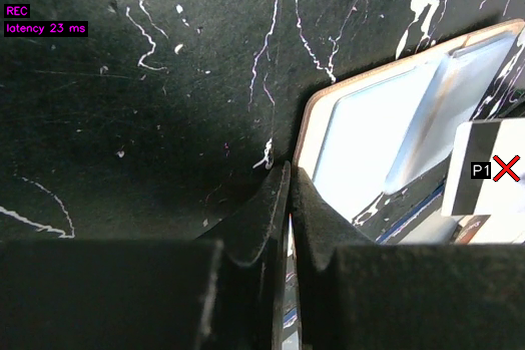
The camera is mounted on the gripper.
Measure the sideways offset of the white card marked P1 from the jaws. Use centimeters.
10.8 centimetres to the right

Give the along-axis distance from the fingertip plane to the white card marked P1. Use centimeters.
2.6 centimetres

